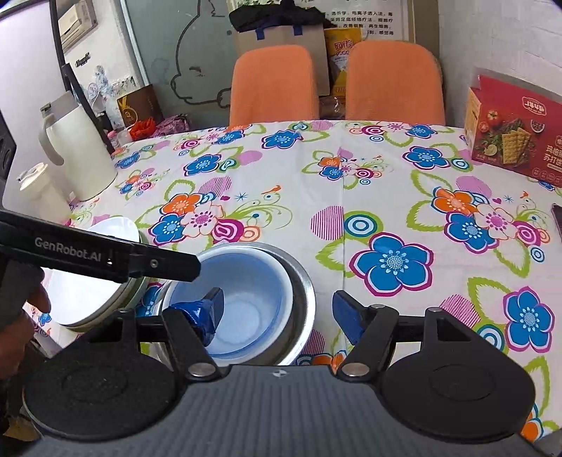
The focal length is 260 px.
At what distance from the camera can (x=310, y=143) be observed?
49.3 cm

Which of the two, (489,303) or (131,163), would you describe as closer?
(489,303)

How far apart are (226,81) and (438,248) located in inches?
65.10

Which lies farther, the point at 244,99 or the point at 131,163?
the point at 244,99

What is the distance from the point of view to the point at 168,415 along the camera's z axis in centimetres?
3.9

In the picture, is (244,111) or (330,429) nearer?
(330,429)

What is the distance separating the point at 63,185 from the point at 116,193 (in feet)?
0.580

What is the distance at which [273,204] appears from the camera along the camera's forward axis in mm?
376

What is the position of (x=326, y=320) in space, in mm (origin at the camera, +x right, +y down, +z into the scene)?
(43, 87, 238)

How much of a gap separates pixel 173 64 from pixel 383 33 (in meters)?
1.346

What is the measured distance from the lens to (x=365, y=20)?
98.8cm

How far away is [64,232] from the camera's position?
0.091m

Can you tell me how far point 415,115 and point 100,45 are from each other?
228.8 centimetres

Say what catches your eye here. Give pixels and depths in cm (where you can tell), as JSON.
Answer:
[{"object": "smaller jug", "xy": [39, 193]}, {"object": "white plate", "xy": [88, 288]}, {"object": "translucent blue bowl", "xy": [246, 302], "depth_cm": 26.4}, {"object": "white bowl", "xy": [281, 271], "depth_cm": 22.6}, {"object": "white kettle", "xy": [81, 155], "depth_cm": 45.3}, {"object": "steel bowl", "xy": [306, 292], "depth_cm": 21.0}]

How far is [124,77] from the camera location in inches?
60.60

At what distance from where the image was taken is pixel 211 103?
161.8 centimetres

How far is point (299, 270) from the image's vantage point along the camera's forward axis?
0.748 ft

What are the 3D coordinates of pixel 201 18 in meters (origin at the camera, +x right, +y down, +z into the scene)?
(-0.495, -1.297, 1.169)
